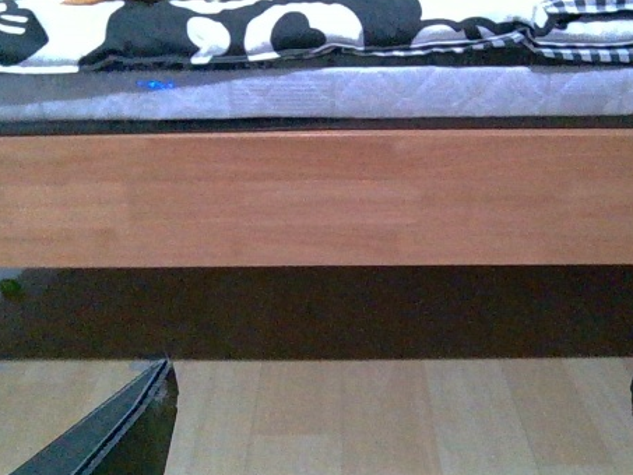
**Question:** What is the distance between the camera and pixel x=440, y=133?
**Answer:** 62.3cm

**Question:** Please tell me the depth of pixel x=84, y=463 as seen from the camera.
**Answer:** 7.5cm

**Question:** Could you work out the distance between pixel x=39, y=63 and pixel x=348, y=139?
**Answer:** 34.7cm

